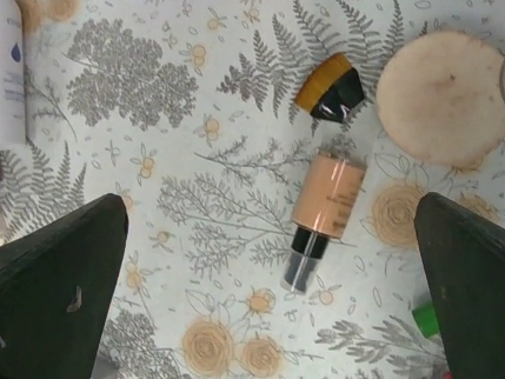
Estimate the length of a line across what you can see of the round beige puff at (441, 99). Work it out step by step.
Real span: about 8.8 cm
Edge pixels: (432, 33), (452, 166)
Span in pixels = sqrt((452 - 432)^2 + (166 - 33)^2) = 134 px
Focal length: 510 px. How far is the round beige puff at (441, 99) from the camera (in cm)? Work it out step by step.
Distance = focal length * real span / span in pixels = 510 * 8.8 / 134 = 33.5 cm
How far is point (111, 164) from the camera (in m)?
0.412
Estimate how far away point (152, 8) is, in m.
0.415
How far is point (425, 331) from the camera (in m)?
0.315
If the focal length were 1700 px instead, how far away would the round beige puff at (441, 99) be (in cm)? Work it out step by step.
Distance = focal length * real span / span in pixels = 1700 * 8.8 / 134 = 111.6 cm
